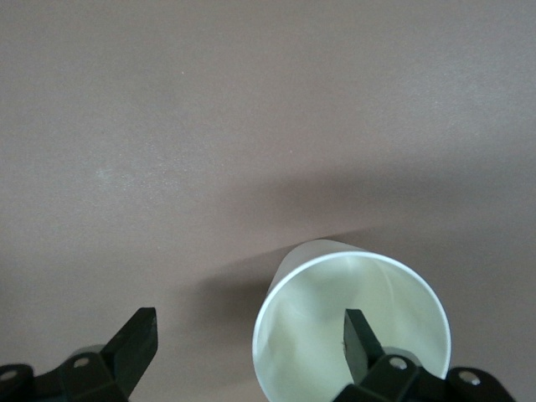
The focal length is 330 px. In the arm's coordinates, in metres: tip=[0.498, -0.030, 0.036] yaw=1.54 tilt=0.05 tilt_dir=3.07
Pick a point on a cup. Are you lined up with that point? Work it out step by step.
Cup: at (324, 278)
Where the gripper would land: (254, 299)
Gap right in the image ≈ 0.045 m
Gap up in the image ≈ 0.013 m
Image right, in the arm's axes = (cos(yaw), sin(yaw)) = (cos(1.54), sin(1.54)) = (0.031, 1.000)
Image up, in the arm's axes = (-sin(yaw), cos(yaw)) = (-1.000, 0.031)
Move = gap right · image right + gap up · image up = 0.045 · (0.031, 1.000) + 0.013 · (-1.000, 0.031) = (-0.012, 0.045) m
New position = tip + move = (0.498, -0.030) + (-0.012, 0.045) = (0.486, 0.015) m
Length of the move = √((-0.012)² + 0.045²) = 0.047 m
Lined up (within 0.02 m)? 0.047 ≥ 0.02, so no
